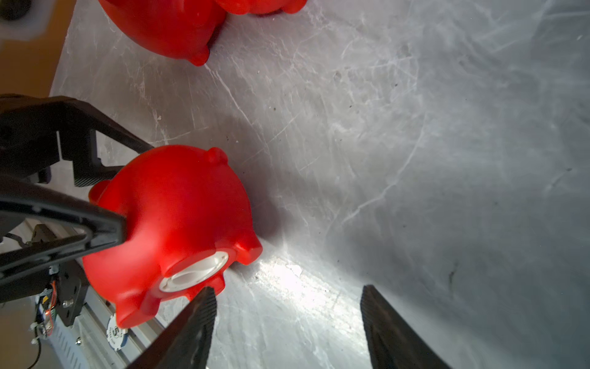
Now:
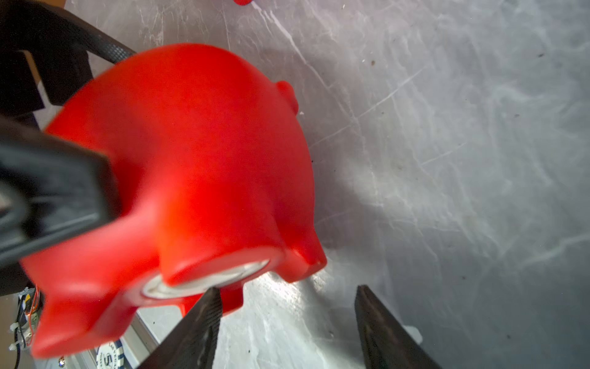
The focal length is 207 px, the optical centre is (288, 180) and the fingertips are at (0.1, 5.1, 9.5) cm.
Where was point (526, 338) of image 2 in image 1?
[345, 259]
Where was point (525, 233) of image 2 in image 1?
[344, 204]
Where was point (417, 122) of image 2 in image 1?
[297, 145]
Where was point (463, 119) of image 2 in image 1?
[318, 142]
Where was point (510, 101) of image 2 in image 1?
[338, 132]
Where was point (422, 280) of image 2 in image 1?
[301, 237]
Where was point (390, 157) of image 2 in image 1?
[284, 167]
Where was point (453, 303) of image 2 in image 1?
[314, 247]
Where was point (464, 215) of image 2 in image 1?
[319, 197]
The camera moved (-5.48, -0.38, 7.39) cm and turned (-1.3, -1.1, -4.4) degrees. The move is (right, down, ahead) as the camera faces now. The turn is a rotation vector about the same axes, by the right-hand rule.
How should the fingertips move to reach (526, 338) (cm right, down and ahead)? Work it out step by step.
Same point in image 1: (345, 259)
Lens distortion: small
With the camera's turn undone = (345, 259) rotated by (1.3, 1.1, 4.4) degrees = (343, 258)
Disparity in x = 343 − 526 = -183 px
Pixels from centre = 343 − 288 = 55 px
Depth = (focal length × move right − pixels from centre × move ahead) / disparity = (207 × (-5.48) − 55 × 7.39) / (-183) = (-1134.36 − 406.45) / (-183) = -1540.81 / (-183) = 8.4 cm
Right of the camera ≈ 9.7 cm
Down from the camera ≈ 6.0 cm
From the fingertips = (right, down, depth) − fingertips = (9.7, 6.0, 8.4) − (0.1, 5.1, 9.5) = (9.6, 0.9, -1.1) cm
Between the fingers? no
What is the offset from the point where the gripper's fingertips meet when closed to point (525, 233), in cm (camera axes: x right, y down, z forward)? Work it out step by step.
Same point in image 1: (344, 204)
Lens distortion: small
With the camera's turn undone = (344, 204) rotated by (1.3, 1.1, 4.4) degrees = (346, 204)
Disparity in x = 346 − 525 = -179 px
Pixels from centre = 346 − 288 = 58 px
Depth = (focal length × move right − pixels from centre × move ahead) / disparity = (207 × (-5.48) − 58 × 7.39) / (-179) = (-1134.36 − 428.62) / (-179) = -1562.98 / (-179) = 8.7 cm
Right of the camera = (x − centre x) × depth / focal length = (525 − 288) × 8.7 / 207 = 10.0 cm
Down from the camera = (y − centre y) × depth / focal length = (233 − 180) × 8.7 / 207 = 2.2 cm
From the fingertips = (right, down, depth) − fingertips = (10.0, 2.2, 8.7) − (0.1, 5.1, 9.5) = (9.9, -2.9, -0.8) cm
Between the fingers? no
